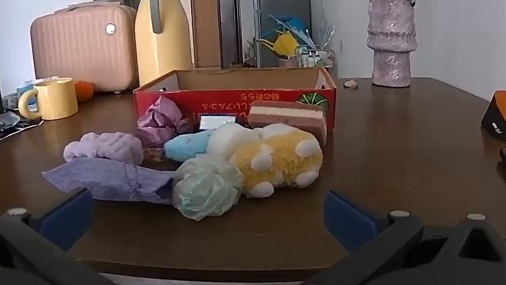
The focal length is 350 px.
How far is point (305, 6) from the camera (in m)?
3.276
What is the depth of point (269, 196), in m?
0.359
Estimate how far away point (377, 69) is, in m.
0.850
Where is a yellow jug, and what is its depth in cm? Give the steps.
Pixel: (162, 31)
Endpoints: (135, 28), (188, 24)
Size in the image = sqrt((188 - 135)^2 + (28 - 24)^2) = 53 px
Actual size ≈ 13.3 cm
Distance = focal length * actual size / size in the image = 350 * 13.3 / 53 = 87.8 cm
